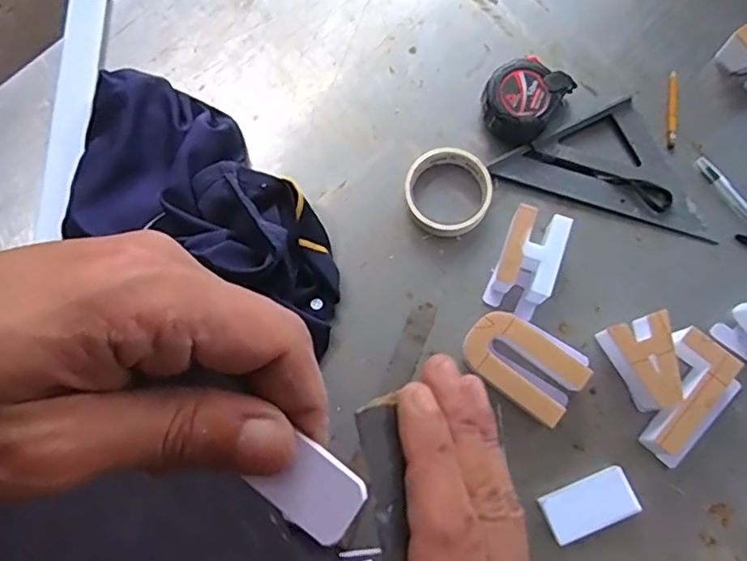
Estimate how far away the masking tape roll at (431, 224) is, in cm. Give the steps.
Edges: (448, 147), (448, 237)
Actual size parallel to the image plane ≈ 9.5 cm
Size in pixels = 237 - 147 = 90 px
Focal length ≈ 600 px
Depth = focal length · actual size / size in pixels = 600 · 9.5 / 90 = 63.3 cm
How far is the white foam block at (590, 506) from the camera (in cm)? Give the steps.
Edges: (548, 524), (631, 486)
Actual size parallel to the image plane ≈ 8.5 cm
Size in pixels = √((631 - 548)² + (524 - 486)²) = 91 px
Depth = focal length · actual size / size in pixels = 600 · 8.5 / 91 = 56.0 cm
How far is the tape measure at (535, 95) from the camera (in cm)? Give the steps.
Edges: (545, 65), (492, 134)
Actual size parallel to the image plane ≈ 9.4 cm
Size in pixels = √((545 - 492)² + (134 - 65)²) = 87 px
Depth = focal length · actual size / size in pixels = 600 · 9.4 / 87 = 64.8 cm
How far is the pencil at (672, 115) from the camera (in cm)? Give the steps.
Edges: (672, 71), (672, 150)
Actual size parallel to the image plane ≈ 8.6 cm
Size in pixels = 150 - 71 = 79 px
Depth = focal length · actual size / size in pixels = 600 · 8.6 / 79 = 65.3 cm
